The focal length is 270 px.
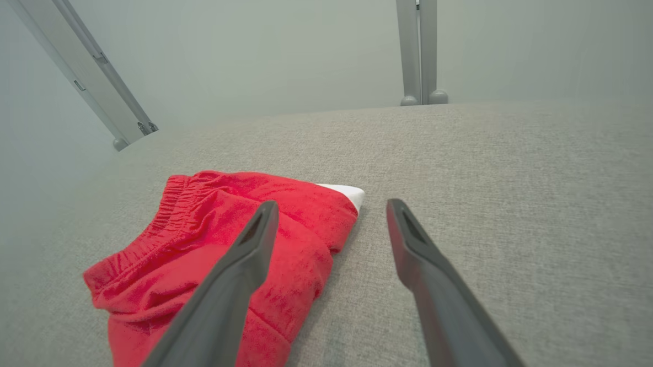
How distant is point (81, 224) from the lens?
32.2 centimetres

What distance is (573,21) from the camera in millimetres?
456

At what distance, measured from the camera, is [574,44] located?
18.83 inches

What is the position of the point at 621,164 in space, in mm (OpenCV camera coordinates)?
(209, -14, 188)

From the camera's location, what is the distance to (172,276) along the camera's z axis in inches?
6.42

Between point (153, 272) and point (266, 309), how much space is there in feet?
0.285

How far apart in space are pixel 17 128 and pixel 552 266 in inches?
45.62

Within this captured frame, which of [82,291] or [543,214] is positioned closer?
[543,214]

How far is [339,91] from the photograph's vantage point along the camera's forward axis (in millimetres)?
689

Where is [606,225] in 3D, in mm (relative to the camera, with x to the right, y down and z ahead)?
(165, 25, 157)

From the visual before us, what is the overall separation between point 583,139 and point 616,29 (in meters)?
0.424

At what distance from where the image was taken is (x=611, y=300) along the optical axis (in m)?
0.128

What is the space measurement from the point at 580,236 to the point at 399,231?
0.465 ft

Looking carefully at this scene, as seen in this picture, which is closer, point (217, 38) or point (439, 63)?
point (439, 63)

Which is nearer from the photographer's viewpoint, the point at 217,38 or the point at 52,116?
the point at 217,38

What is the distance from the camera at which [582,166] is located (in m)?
0.195

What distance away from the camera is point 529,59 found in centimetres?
52.1
